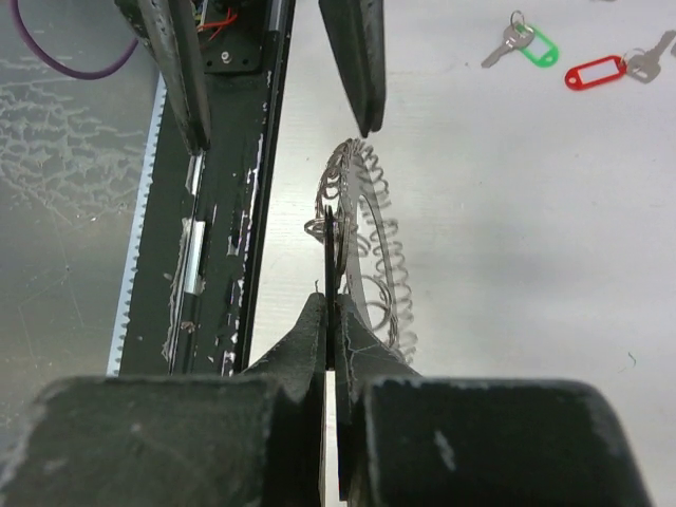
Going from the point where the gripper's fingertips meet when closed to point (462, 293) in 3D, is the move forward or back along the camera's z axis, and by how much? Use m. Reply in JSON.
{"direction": "forward", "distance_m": 0.192}

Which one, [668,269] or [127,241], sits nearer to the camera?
[668,269]

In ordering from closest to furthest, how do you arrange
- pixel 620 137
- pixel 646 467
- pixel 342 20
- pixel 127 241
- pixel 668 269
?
pixel 342 20 < pixel 646 467 < pixel 668 269 < pixel 620 137 < pixel 127 241

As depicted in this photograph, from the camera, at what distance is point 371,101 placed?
9.8cm

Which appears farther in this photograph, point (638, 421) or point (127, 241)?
point (127, 241)

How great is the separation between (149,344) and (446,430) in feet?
1.310

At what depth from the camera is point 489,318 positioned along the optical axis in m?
0.334

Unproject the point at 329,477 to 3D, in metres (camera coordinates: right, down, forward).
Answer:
(-0.002, 0.039, 0.071)

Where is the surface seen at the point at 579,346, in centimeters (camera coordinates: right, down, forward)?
(18.8, 7.2, 31.8)

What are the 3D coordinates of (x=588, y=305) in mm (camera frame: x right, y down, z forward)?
(197, 40, 322)

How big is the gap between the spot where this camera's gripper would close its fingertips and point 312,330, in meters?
0.045

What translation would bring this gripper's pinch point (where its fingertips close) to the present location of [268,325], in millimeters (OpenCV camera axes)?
(-60, 46, 218)

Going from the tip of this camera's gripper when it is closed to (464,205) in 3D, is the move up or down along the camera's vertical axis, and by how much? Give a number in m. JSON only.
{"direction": "up", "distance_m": 0.059}

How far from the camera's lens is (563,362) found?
1.042ft

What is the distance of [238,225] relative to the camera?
389 mm

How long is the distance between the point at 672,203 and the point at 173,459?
1.338 ft

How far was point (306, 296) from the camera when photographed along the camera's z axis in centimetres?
36.5

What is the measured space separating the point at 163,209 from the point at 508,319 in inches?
13.10

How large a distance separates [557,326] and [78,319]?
1.423 feet

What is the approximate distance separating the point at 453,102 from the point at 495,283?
0.549 feet

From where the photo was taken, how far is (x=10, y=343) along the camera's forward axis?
1.340ft

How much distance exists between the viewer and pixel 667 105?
339 mm

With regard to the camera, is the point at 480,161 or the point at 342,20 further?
the point at 480,161

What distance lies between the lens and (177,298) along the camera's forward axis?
0.384 m

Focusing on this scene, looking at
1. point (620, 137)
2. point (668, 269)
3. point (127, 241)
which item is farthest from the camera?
point (127, 241)

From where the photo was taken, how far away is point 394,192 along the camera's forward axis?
0.368m

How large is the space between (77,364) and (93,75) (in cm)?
30.7
